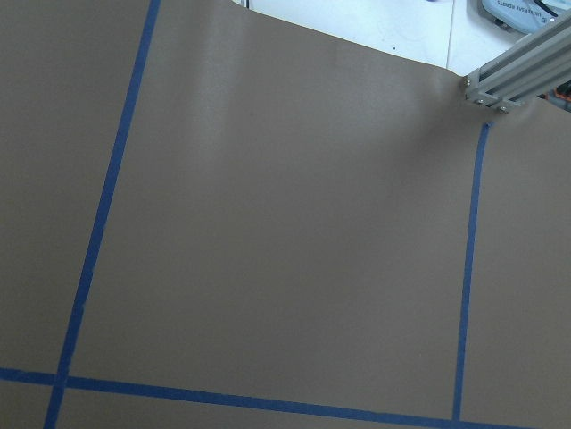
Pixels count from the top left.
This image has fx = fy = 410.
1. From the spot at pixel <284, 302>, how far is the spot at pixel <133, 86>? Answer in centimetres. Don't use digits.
Twenty-six centimetres
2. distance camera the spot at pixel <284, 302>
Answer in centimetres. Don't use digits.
Forty-two centimetres
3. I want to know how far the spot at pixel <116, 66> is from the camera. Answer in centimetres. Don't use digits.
Forty-one centimetres
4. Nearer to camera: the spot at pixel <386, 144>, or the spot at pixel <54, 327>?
The spot at pixel <54, 327>
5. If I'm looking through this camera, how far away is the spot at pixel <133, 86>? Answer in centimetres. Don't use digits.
Forty-one centimetres
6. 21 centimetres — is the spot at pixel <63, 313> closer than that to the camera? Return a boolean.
False
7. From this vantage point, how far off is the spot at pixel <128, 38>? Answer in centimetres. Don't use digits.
Forty-one centimetres
